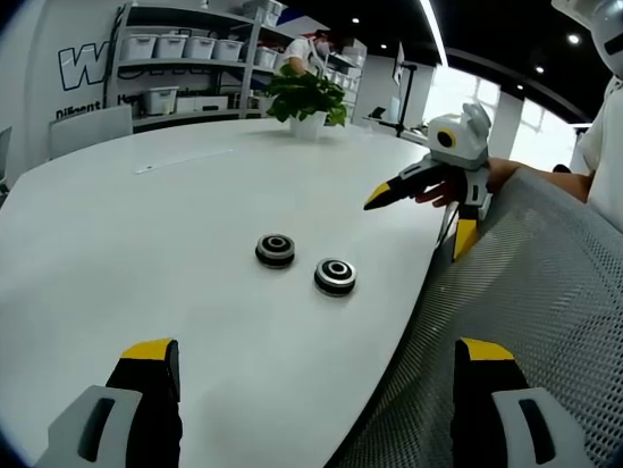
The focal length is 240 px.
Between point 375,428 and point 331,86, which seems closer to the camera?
point 375,428

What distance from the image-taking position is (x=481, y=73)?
3.26 metres

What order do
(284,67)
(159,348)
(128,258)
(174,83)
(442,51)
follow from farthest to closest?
1. (442,51)
2. (174,83)
3. (284,67)
4. (128,258)
5. (159,348)

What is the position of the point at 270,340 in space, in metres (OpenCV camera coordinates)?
(-0.034, 0.087, 0.182)

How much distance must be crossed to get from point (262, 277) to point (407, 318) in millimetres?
155

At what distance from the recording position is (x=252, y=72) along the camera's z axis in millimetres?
2359

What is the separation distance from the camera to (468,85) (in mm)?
3612

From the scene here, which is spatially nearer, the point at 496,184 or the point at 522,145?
the point at 496,184

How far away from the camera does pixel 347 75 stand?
3745 millimetres

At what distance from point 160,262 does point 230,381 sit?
162 mm

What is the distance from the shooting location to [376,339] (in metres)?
0.19

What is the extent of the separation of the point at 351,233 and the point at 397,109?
2149 mm

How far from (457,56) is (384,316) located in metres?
5.64

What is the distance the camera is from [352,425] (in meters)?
0.13

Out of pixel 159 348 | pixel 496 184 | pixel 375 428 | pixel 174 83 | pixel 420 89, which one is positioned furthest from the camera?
pixel 420 89

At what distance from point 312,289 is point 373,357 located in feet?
0.30

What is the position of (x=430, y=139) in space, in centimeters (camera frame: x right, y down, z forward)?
(15.3, -12.4, 26.7)

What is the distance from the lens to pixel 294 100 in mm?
821

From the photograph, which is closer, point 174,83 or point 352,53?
point 174,83

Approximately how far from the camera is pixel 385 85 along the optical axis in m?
4.61

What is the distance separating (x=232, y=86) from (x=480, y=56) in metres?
4.45

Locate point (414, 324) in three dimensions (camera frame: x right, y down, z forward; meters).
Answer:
(0.110, 0.098, 0.229)

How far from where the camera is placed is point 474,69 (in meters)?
3.32
